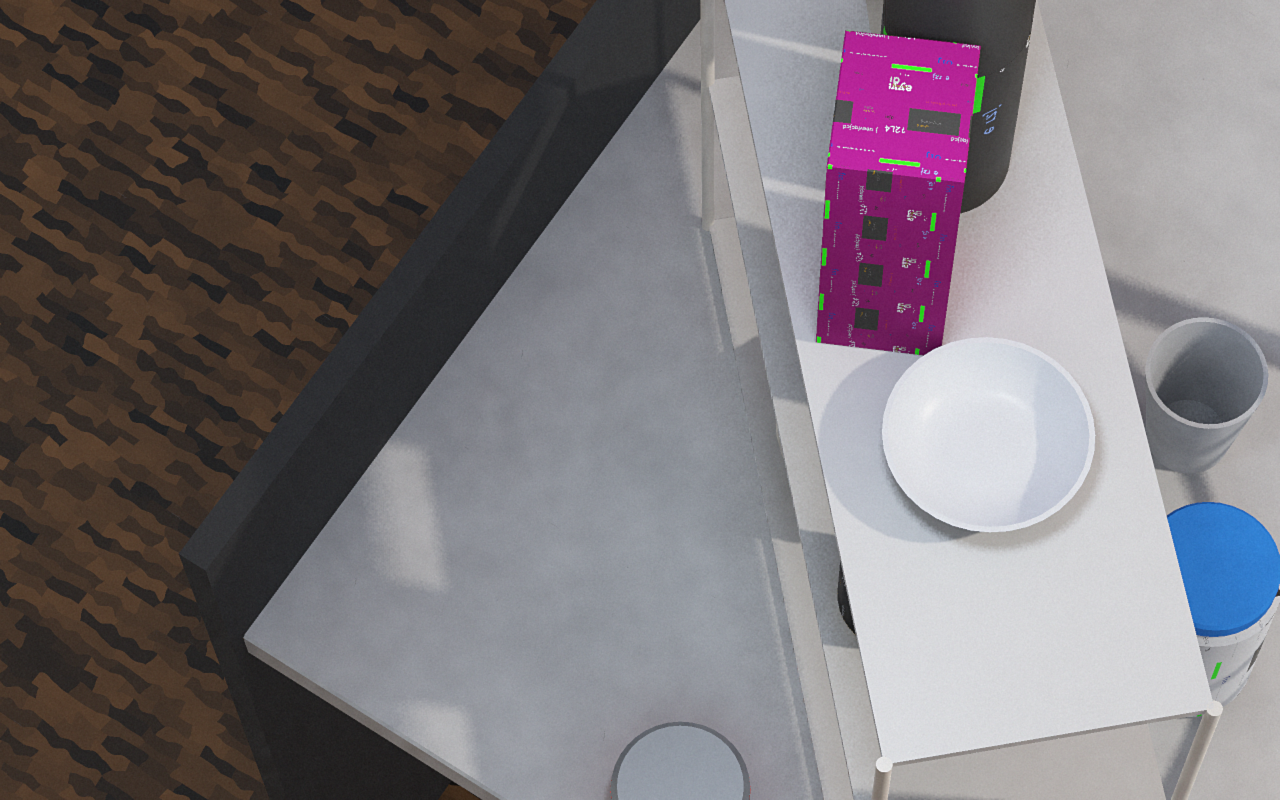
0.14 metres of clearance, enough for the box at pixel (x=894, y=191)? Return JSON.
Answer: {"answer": true}
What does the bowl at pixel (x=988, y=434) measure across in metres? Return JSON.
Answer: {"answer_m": 0.11}
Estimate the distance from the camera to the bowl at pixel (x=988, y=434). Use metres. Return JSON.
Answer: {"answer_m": 1.87}
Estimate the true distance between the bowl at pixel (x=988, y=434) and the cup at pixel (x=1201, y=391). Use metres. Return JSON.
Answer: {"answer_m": 0.45}
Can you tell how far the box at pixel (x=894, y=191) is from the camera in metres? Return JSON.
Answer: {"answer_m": 1.73}
